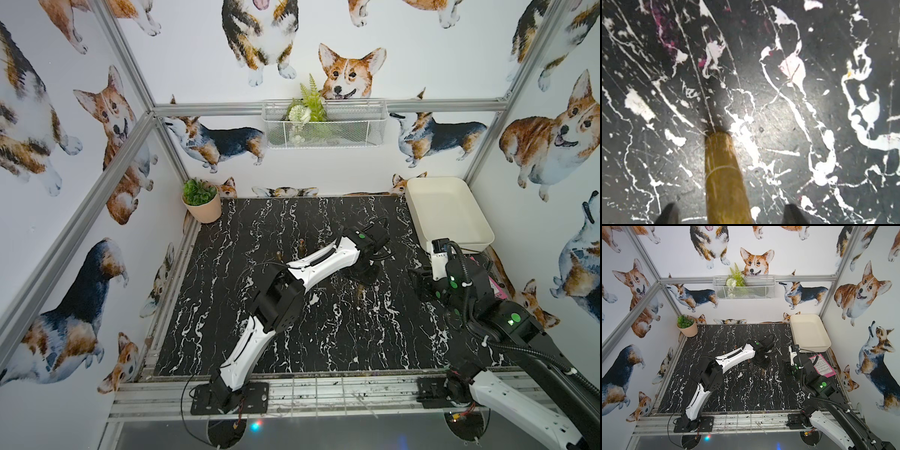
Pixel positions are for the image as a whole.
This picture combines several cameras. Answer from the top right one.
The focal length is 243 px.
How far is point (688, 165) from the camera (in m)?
0.153
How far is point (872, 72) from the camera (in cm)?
15.0
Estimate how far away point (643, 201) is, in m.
0.156
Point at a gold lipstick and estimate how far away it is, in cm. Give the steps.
Pixel: (728, 198)
Endpoints: (706, 205), (748, 200)
Span in pixels = sqrt((748 - 706)**2 + (205 - 200)**2) = 42 px
True span ~ 1.8 cm
Depth = focal length * true span / span in pixels = 243 * 1.8 / 42 = 10.4 cm
